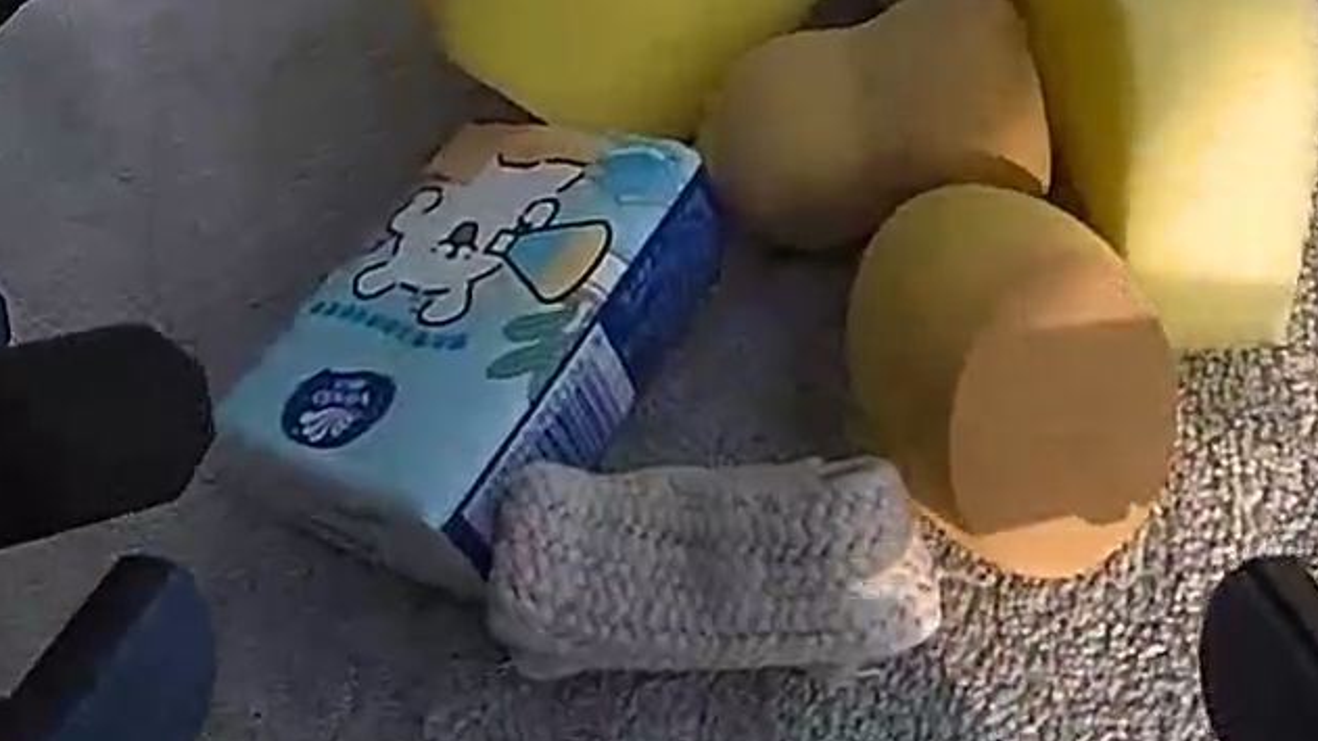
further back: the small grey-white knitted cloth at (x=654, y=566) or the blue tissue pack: The blue tissue pack
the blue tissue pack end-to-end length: 8 cm
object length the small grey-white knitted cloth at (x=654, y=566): 5 cm
